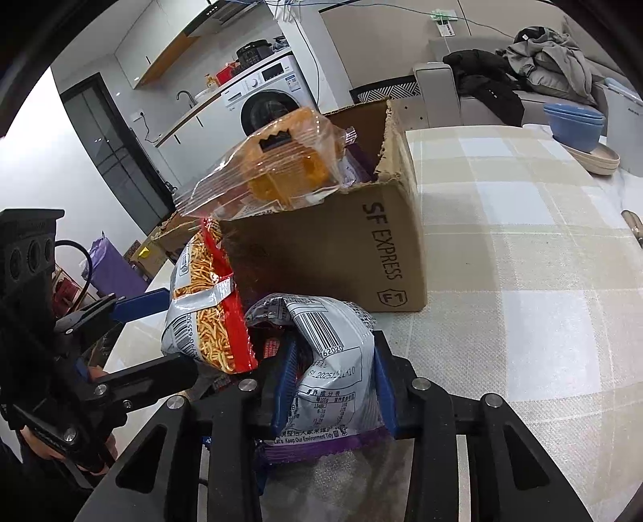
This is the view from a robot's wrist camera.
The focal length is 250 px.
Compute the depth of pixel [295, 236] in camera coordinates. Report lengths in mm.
About 134 mm.
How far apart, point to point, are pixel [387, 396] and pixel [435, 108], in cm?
The distance is about 146.8 cm.
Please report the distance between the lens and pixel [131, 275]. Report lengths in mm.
Roughly 1223 mm from the viewpoint.
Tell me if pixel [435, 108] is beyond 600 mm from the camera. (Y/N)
Y
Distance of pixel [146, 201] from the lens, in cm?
Roughly 222.2 cm from the viewpoint.
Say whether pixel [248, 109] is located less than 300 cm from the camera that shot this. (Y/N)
Y
